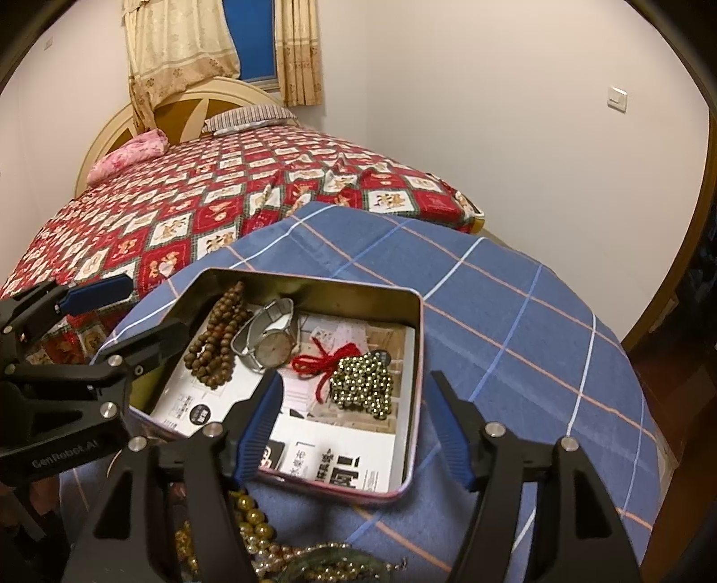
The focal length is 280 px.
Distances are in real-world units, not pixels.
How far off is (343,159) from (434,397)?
61.3 cm

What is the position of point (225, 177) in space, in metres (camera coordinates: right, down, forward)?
(-0.323, -0.335, 0.608)

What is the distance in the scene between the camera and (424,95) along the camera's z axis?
4.248 ft

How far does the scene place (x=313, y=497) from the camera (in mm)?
138

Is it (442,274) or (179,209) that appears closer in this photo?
(442,274)

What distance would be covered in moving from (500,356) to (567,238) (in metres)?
1.122

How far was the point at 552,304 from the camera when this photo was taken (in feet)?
0.812

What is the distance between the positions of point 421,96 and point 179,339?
1.889 m

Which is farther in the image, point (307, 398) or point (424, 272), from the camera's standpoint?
point (424, 272)

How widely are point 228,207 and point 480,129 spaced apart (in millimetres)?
1336

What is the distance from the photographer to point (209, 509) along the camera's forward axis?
0.142ft

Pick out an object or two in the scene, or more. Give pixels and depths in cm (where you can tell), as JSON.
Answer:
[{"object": "silver wristwatch", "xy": [269, 343], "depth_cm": 19.6}, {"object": "blue checked tablecloth", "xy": [516, 323], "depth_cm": 23.5}, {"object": "shallow metal tin", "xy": [417, 341]}, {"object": "red cord", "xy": [321, 363]}]

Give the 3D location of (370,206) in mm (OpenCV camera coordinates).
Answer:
(34, -161, 427)

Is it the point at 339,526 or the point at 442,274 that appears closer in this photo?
the point at 339,526

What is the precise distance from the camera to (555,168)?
815mm

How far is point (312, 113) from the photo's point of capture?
1.849 meters

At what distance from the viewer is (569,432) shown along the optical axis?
0.487ft

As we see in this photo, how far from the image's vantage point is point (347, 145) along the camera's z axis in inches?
35.29
